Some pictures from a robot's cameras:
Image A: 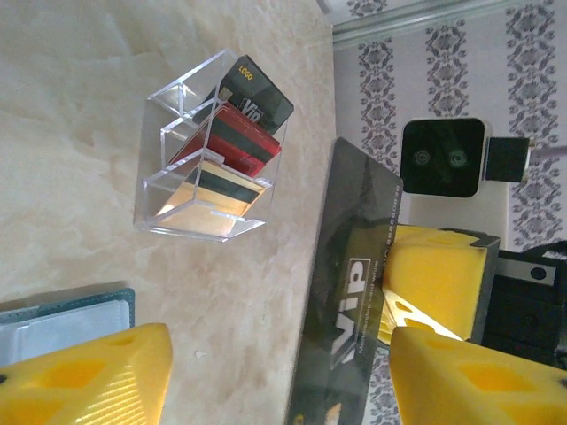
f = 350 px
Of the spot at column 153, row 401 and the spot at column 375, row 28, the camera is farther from the spot at column 375, row 28.
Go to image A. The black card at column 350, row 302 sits 0.096 m from the camera.
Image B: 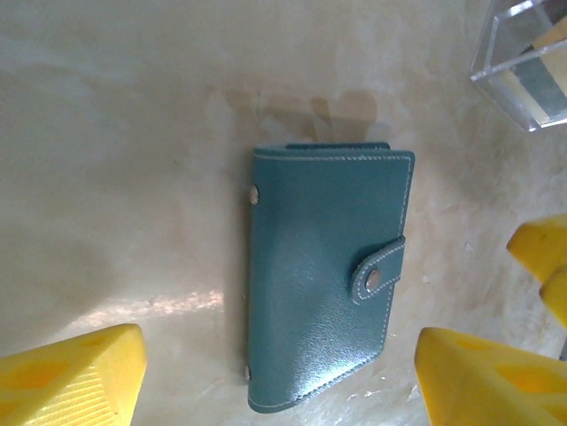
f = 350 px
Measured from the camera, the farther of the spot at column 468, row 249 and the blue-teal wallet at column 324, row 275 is the spot at column 468, row 249.
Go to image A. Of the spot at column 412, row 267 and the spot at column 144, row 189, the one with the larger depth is the spot at column 144, row 189.
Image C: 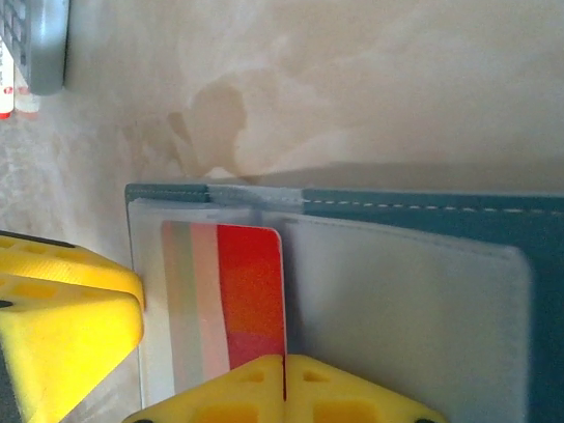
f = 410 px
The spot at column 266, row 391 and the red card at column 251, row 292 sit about 0.031 m from each other.
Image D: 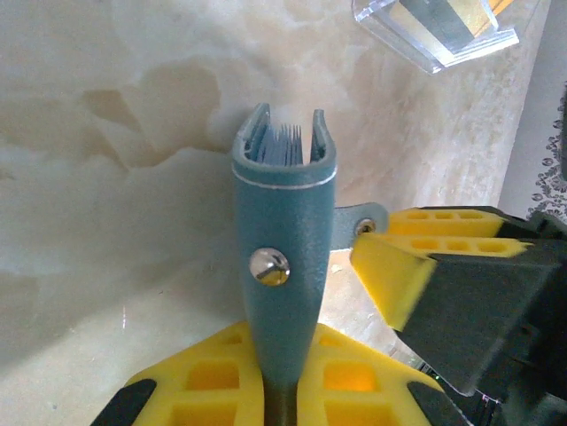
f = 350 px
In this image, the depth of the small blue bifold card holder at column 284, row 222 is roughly 0.054 m.
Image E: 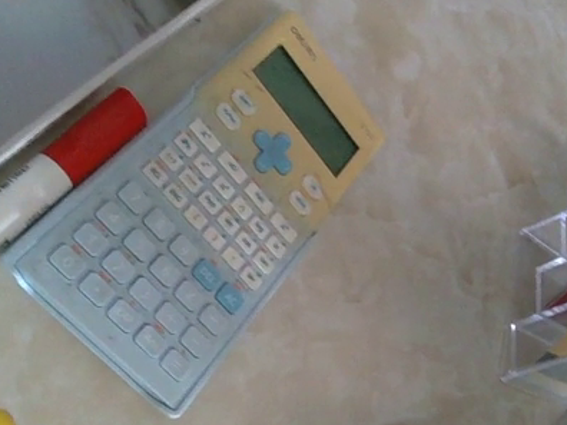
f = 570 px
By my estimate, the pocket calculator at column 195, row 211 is 0.210 m from the camera.
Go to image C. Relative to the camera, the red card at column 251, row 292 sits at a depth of 0.100 m.
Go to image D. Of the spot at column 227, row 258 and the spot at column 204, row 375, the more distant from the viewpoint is the spot at column 227, row 258.
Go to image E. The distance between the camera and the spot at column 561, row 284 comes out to 0.325 m.
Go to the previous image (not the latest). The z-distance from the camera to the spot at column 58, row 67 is 0.075 m.
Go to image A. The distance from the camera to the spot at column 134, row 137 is 0.232 m.
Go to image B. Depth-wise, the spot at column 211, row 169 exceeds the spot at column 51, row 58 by 0.032 m.
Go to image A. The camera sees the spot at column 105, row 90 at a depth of 0.212 m.
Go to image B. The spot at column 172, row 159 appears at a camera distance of 0.107 m.
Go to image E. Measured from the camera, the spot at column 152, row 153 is 0.206 m away.
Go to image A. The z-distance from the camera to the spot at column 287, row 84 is 0.472 m.
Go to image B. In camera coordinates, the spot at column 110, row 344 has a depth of 0.077 m.
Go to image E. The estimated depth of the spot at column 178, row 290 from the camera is 0.201 m.
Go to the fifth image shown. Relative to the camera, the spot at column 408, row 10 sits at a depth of 0.323 m.
